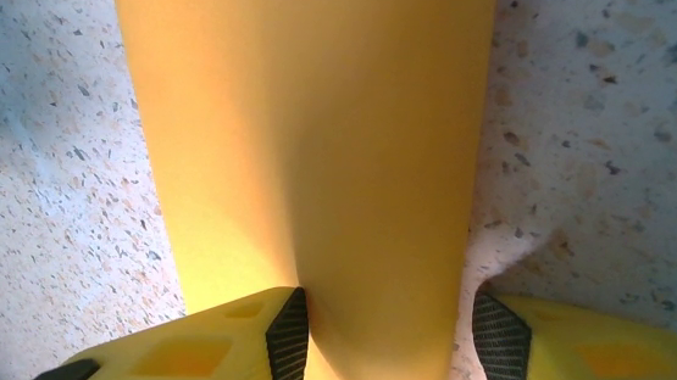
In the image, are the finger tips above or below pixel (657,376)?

above

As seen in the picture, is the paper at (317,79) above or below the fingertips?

above

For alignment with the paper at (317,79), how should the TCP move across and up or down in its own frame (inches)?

left 0.6in; up 1.7in

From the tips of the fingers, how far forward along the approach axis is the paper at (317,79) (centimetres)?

about 1.0cm

